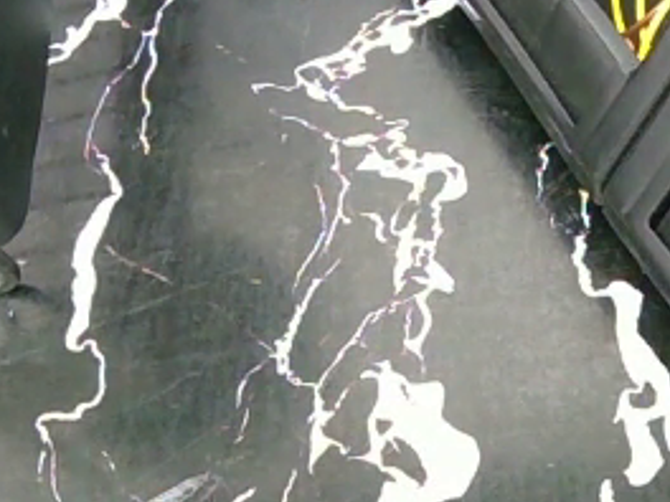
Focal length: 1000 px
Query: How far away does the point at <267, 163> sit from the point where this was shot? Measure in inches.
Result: Its depth is about 11.4 in.
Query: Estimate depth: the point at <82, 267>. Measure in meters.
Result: The point at <82, 267> sits about 0.286 m away.
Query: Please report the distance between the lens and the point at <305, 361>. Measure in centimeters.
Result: It's roughly 24.9 cm from the lens.
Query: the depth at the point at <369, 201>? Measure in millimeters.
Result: It's roughly 271 mm from the lens.
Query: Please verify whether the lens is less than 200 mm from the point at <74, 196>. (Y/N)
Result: N.
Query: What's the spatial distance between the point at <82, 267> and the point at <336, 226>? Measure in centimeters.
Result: 7.0 cm
